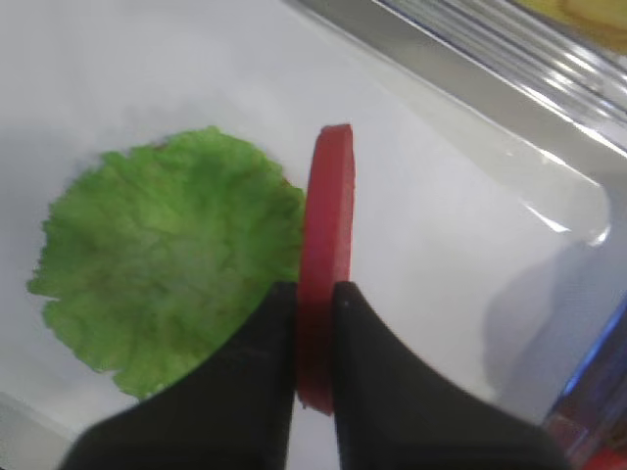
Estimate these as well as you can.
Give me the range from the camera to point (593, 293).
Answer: ~22.4 cm.
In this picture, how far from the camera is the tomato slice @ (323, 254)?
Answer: ~10.6 cm.
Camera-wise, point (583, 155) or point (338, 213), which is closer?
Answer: Point (338, 213).
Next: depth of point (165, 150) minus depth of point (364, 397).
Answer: ~12.8 cm.
